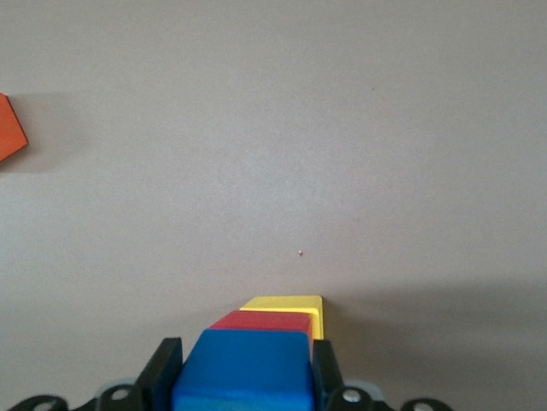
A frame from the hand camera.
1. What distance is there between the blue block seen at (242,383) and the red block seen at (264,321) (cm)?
6.7
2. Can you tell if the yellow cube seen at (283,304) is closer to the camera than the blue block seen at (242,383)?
no
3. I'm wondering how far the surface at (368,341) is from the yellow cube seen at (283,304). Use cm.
7.3
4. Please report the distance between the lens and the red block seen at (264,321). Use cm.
20.5
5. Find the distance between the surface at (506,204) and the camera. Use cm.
26.8
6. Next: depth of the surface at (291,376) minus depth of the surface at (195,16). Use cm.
-16.9
